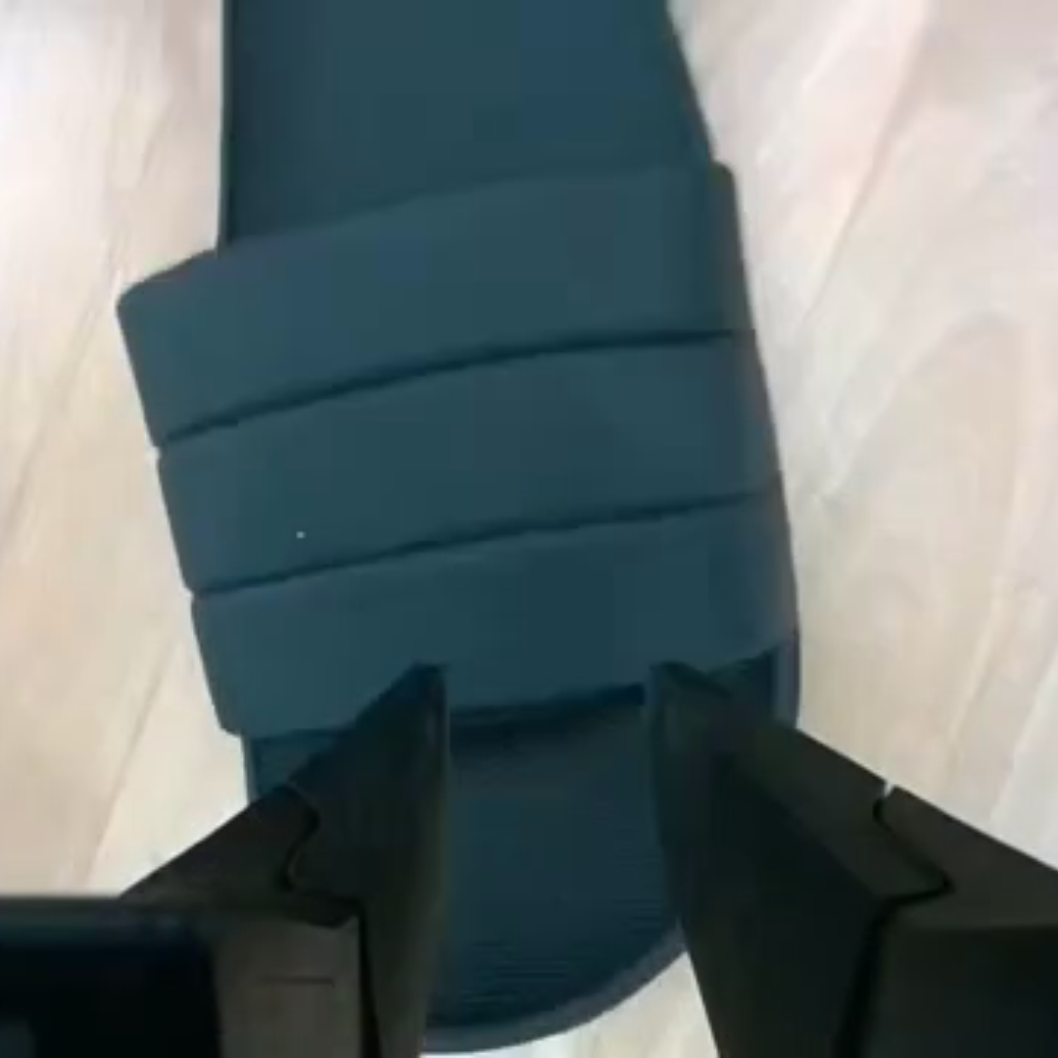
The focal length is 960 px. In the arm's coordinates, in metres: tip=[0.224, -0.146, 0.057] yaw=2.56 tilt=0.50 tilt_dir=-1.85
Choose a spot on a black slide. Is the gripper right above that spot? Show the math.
Black slide: pixel (448, 365)
Spot straight below the gripper: (539, 695)
Error right in the picture ≈ -0.012 m
Error up in the picture ≈ 0.048 m
Picture right, in the arm's axes = (cos(yaw), sin(yaw)) = (cos(2.56), sin(2.56)) = (-0.836, 0.549)
Picture up, in the arm's axes = (-sin(yaw), cos(yaw)) = (-0.549, -0.836)
Move = error right × picture right + error up × picture up = -0.012 × (-0.836, 0.549) + 0.048 × (-0.549, -0.836) = (-0.016, -0.047) m
Target = tip + move = (0.224, -0.146) + (-0.016, -0.047) = (0.208, -0.193) m
Length of the move = √((-0.016)² + (-0.047)²) = 0.050 m
Lined up (within 0.02 m)? 0.050 ≥ 0.02, so no
